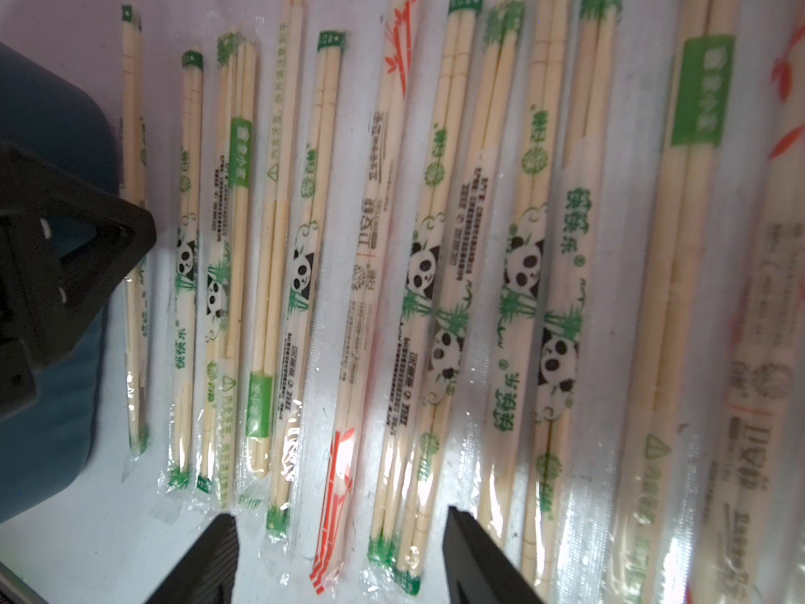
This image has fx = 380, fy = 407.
tool-frame planar fingertip move to the paired disposable chopsticks at (426, 262): right: 1.1 inches, up: 1.7 inches
fingertips to the paired disposable chopsticks at (426, 262) along approach axis: 2.8 inches
